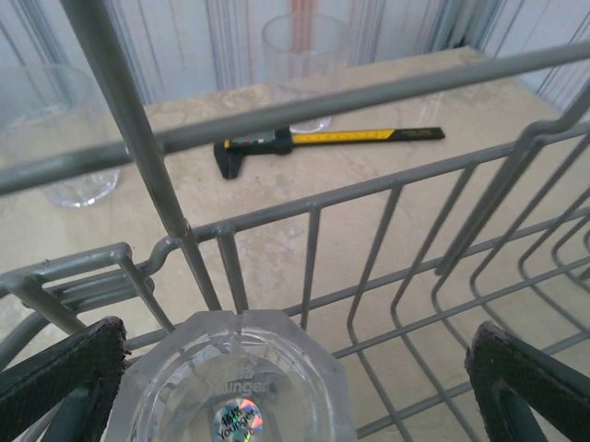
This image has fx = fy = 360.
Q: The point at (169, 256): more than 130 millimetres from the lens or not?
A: Yes.
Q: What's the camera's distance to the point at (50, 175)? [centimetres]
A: 6.3 centimetres.
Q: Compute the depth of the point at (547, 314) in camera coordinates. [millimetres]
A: 262 millimetres.
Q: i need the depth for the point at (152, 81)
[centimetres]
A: 45.7 centimetres.
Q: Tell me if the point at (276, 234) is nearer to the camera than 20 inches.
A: Yes.
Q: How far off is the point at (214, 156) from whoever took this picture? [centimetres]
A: 35.4 centimetres.
